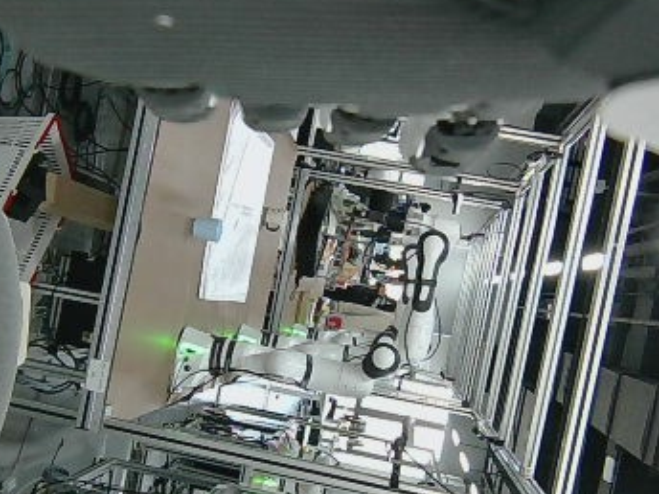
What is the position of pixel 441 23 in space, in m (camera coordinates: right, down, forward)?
(0.013, -0.025, 0.104)

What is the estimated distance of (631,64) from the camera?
100 millimetres

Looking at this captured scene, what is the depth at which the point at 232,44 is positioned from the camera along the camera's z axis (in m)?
0.111

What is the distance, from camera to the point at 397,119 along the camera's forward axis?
0.597 feet

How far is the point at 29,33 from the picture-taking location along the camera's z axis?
114 millimetres

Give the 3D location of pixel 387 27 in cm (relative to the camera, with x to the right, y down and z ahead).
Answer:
(0.7, -2.5, 10.6)

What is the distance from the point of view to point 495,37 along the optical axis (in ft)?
0.345

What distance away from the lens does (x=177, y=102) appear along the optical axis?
0.529 ft

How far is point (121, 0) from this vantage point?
0.345 ft

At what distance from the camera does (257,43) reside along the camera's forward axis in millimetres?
110

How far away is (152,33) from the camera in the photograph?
111mm

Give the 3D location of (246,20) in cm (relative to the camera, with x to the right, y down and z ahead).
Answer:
(-1.0, -2.6, 10.5)
